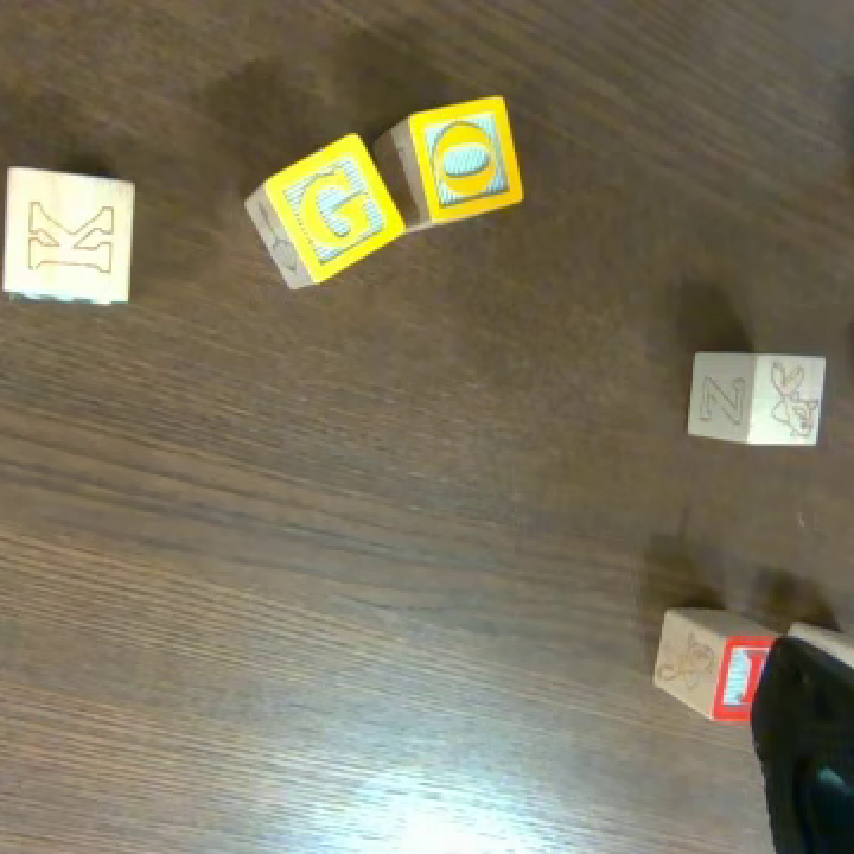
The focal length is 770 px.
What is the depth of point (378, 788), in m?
0.265
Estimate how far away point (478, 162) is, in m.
0.217
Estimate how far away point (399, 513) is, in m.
0.256
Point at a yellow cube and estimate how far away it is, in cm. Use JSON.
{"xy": [321, 209], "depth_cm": 20.7}
